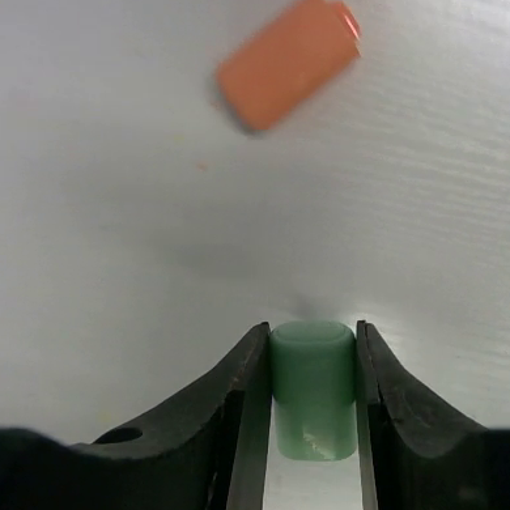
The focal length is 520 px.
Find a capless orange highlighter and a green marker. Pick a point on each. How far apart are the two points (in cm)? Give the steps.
Capless orange highlighter: pixel (306, 46), depth ~ 14.8 cm
Green marker: pixel (311, 353), depth ~ 13.6 cm
Gap in the image plane ~ 8.6 cm
Depth gap = 14.8 - 13.6 = 1.2 cm
Distance = sqrt(gap in the image plane**2 + depth gap**2) = sqrt(8.6**2 + 1.2**2) = 8.7 cm
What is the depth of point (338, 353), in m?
0.137
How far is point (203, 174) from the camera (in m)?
0.177
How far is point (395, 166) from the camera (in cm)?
17.5
